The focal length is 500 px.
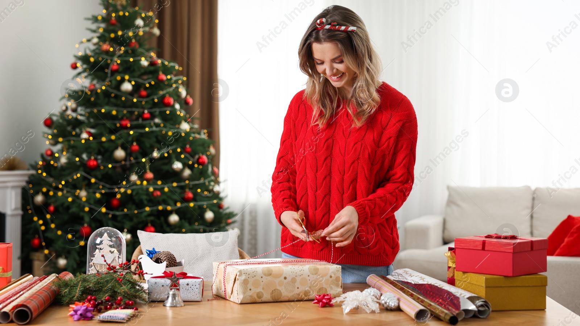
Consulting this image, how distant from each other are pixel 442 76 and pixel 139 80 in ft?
8.50

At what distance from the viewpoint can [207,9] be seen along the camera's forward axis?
464 centimetres

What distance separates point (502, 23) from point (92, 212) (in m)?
3.56

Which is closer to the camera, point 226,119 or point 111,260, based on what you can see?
point 111,260

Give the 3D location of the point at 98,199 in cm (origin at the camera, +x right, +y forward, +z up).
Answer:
(-127, 331, -24)

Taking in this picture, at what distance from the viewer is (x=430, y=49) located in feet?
14.6

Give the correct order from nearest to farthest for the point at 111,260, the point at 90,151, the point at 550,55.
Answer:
the point at 111,260
the point at 90,151
the point at 550,55

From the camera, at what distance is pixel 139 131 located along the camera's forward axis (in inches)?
132

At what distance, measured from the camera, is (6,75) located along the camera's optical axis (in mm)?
3658

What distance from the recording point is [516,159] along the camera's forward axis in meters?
4.19

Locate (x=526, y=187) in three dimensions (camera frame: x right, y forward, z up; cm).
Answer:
(187, 395, -19)

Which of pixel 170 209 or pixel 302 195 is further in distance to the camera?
pixel 170 209

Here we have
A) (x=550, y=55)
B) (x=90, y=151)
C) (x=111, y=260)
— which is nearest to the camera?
(x=111, y=260)

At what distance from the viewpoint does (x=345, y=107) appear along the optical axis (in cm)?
162

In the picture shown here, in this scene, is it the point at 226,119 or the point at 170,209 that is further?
the point at 226,119

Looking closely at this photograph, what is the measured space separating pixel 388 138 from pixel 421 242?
2.33 m

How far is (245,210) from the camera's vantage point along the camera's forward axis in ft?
15.6

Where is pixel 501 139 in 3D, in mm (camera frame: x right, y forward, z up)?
(1784, 4219, 198)

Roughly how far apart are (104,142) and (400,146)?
2.37 meters

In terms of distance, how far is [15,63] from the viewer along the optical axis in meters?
3.74

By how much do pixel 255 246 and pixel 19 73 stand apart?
2.47 metres

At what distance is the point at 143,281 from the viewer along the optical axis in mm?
1439

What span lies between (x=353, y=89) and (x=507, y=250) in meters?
0.68
